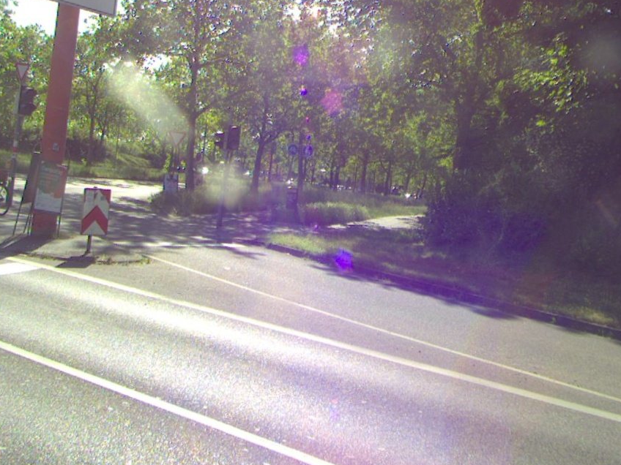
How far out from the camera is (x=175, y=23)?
3483 cm

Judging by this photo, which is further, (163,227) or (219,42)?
(219,42)

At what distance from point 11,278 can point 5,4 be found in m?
34.4

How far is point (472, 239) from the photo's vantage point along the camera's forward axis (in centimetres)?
1688

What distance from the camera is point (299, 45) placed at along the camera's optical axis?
112ft

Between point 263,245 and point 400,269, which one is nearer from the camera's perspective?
point 400,269

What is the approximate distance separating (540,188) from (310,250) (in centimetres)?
520

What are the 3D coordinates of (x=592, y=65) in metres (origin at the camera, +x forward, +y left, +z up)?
(12.22, -4.82, 2.75)

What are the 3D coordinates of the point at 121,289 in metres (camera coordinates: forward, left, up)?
(9.22, 2.40, -0.70)

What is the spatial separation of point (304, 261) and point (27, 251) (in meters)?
6.09

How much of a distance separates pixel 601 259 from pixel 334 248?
639 cm

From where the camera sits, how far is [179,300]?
9015mm

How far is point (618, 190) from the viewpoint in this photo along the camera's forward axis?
15656 mm

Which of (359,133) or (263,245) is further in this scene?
(359,133)

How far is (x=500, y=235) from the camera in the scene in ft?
52.8

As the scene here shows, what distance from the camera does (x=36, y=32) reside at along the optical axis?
75.8m

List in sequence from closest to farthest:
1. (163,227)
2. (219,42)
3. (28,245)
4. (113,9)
(28,245) → (113,9) → (163,227) → (219,42)

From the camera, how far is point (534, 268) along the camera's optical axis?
1480cm

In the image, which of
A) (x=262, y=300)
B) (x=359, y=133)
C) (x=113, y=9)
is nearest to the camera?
(x=262, y=300)

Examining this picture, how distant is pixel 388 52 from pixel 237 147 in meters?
14.1

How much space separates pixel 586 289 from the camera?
13343mm

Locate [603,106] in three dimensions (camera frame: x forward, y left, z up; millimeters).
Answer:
(12667, -5178, 2151)

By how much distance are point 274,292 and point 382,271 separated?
418 centimetres
